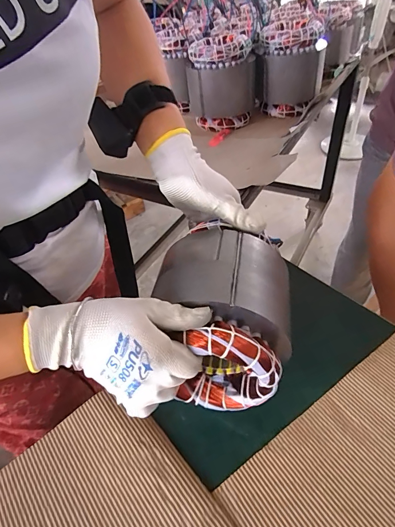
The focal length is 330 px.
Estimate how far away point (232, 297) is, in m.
0.295
